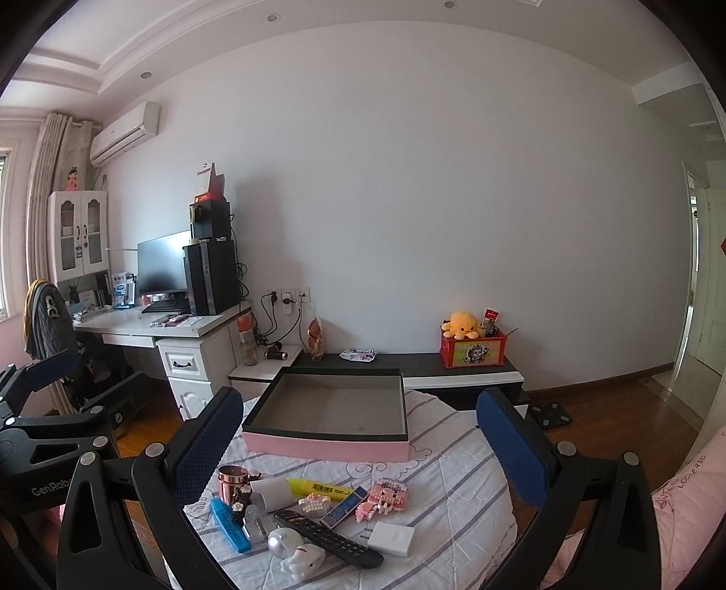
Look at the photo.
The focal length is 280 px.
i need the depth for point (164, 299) 1583 mm.
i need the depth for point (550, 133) 1180 mm.
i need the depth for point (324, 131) 1333 mm.
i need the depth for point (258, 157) 1394 mm.
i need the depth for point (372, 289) 1516 mm.
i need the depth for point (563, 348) 1493 mm.
